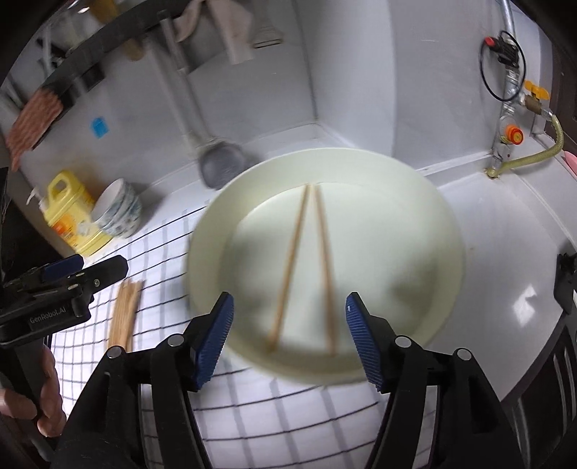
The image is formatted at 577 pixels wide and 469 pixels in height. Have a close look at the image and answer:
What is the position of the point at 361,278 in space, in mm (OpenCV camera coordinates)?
(77, 34, 226)

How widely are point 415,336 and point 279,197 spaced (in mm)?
256

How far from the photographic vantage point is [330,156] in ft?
0.966

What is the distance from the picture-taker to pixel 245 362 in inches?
5.73

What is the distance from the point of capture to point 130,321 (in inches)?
10.53

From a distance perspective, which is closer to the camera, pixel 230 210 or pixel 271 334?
pixel 271 334

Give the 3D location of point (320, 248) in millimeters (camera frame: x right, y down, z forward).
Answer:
(36, 3, 259)

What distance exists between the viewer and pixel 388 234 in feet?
0.824

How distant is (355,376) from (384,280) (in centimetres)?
11.9

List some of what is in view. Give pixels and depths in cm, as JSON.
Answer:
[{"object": "big cream bowl", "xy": [433, 231], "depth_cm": 22.1}]

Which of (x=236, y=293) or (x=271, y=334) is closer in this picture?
(x=271, y=334)

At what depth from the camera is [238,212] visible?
30.4 cm

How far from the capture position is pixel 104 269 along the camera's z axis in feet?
0.377

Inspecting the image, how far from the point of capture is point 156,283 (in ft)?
1.002

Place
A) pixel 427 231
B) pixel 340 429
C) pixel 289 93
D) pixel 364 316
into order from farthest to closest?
1. pixel 289 93
2. pixel 427 231
3. pixel 340 429
4. pixel 364 316

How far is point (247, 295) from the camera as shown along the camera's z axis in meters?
0.241

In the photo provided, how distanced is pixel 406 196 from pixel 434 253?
0.279 feet

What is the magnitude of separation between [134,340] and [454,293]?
1.298 feet
